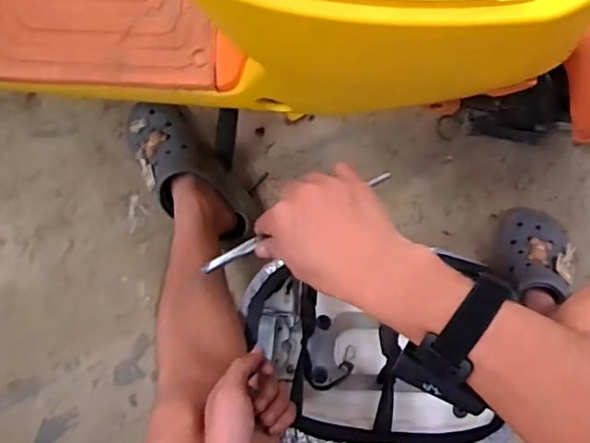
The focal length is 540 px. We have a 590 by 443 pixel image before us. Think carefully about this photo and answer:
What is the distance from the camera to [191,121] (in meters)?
0.84

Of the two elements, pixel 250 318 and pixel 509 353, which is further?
pixel 250 318

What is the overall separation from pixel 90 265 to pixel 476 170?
23.54 inches

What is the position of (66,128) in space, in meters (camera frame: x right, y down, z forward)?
(-0.342, -0.139, 0.926)

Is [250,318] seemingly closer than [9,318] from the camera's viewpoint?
Yes

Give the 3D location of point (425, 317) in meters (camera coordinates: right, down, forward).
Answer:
(0.080, 0.058, 0.319)

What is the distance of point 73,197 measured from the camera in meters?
0.88

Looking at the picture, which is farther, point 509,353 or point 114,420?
point 114,420

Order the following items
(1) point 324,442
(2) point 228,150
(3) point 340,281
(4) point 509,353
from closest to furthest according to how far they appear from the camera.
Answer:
(4) point 509,353 → (3) point 340,281 → (1) point 324,442 → (2) point 228,150

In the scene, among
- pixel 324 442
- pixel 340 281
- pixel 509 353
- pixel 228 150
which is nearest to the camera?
pixel 509 353

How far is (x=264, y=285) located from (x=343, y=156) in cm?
29.1

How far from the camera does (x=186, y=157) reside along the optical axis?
78.8 cm

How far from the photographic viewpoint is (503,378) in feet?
0.97

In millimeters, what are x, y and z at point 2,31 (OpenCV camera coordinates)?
(-327, -214, 711)

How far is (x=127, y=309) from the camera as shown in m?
0.81

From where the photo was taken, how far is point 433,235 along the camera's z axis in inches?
31.71

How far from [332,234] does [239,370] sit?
0.20 metres

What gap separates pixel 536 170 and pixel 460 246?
18.4cm

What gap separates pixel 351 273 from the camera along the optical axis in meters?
0.34

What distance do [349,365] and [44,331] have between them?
433 mm

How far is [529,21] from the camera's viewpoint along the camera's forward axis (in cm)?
33.2

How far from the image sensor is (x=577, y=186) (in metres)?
0.80

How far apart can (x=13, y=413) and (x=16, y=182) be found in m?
0.33
